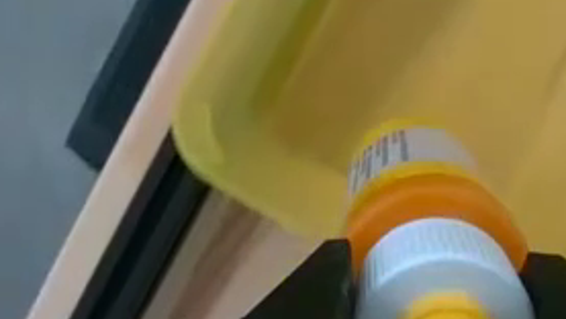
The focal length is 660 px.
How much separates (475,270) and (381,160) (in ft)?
0.154

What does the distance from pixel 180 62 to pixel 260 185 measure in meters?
0.076

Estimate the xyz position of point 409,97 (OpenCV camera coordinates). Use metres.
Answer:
(0.047, -0.023, 0.243)

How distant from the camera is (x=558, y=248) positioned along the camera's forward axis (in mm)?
232

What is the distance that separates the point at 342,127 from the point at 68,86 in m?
1.060

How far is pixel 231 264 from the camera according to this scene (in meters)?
0.264

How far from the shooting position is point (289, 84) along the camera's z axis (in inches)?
9.89

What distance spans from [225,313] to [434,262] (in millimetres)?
186

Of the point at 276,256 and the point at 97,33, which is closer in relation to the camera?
the point at 276,256

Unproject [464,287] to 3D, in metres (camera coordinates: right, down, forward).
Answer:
(0.025, 0.018, 0.089)

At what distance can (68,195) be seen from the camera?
4.067 feet

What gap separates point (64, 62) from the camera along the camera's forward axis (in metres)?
1.226

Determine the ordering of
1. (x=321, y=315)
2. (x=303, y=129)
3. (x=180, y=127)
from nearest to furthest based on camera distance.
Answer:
(x=321, y=315) < (x=180, y=127) < (x=303, y=129)

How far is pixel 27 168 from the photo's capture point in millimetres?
1259

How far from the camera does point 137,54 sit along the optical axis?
630 millimetres

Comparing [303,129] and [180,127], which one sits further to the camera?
[303,129]

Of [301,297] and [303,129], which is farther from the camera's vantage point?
[303,129]

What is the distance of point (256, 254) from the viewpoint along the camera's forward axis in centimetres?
26.1

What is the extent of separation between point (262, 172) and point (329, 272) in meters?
0.122

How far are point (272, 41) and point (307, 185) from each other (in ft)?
0.163

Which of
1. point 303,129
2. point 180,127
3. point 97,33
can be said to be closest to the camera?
point 180,127

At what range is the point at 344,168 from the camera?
0.249 m

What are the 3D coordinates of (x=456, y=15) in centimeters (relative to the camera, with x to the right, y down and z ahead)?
(6.4, -5.3, 23.6)
